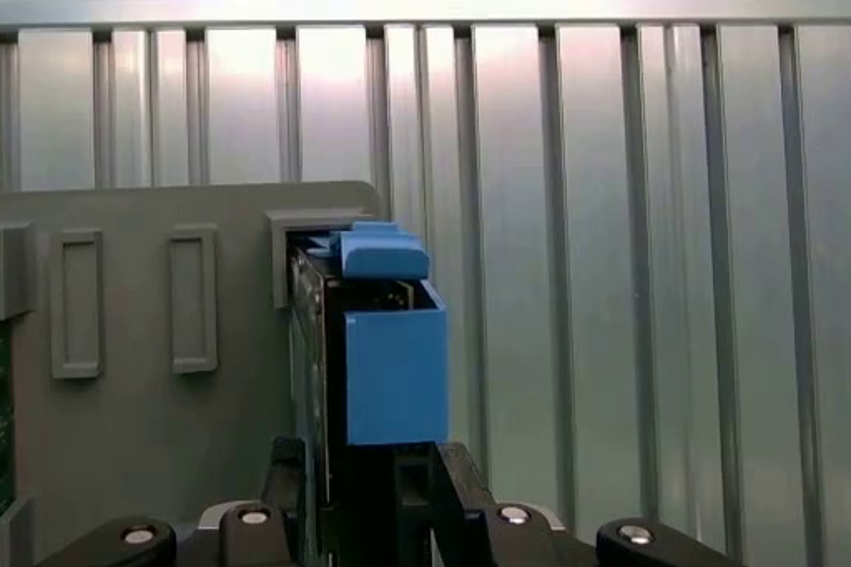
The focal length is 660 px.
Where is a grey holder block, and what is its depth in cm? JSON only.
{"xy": [193, 241], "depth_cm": 26.5}
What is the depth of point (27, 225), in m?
0.257
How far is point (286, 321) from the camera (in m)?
0.271
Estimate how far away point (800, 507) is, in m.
0.300
